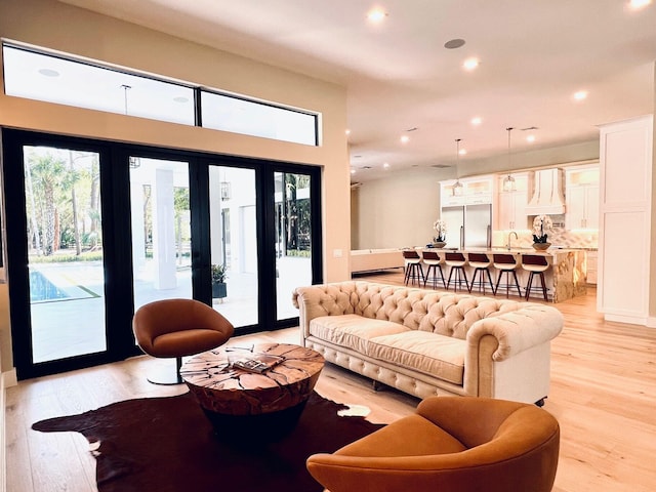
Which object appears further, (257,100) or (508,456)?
(257,100)

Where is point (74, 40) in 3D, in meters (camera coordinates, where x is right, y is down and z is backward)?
(-2.49, -2.02, -3.80)

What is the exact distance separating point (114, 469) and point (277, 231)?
3657 millimetres

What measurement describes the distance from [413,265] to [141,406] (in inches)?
308

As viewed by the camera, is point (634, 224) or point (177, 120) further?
point (634, 224)

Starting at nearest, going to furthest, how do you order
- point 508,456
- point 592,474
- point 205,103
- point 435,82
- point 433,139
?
point 508,456 < point 592,474 < point 205,103 < point 435,82 < point 433,139

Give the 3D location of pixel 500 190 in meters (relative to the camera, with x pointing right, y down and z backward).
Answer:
(4.87, -1.58, -10.91)

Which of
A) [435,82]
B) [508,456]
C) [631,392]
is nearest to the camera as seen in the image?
[508,456]

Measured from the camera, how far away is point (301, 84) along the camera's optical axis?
553 centimetres

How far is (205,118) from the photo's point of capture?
4.78 metres

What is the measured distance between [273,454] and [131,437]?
103 centimetres

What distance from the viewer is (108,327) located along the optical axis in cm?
420

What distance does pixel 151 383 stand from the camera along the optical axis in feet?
11.8

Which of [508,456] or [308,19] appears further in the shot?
[308,19]

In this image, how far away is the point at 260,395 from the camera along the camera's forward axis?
223 centimetres

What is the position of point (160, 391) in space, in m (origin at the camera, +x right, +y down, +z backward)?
(-1.49, 1.29, -3.45)

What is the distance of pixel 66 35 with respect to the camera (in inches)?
148

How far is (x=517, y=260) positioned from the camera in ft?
25.5

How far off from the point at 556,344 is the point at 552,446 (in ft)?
12.9

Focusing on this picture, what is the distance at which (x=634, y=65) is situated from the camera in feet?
17.3

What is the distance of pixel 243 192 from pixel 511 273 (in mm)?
5895

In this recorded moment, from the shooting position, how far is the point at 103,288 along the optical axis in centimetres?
418

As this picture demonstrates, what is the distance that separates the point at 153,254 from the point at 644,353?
563 cm
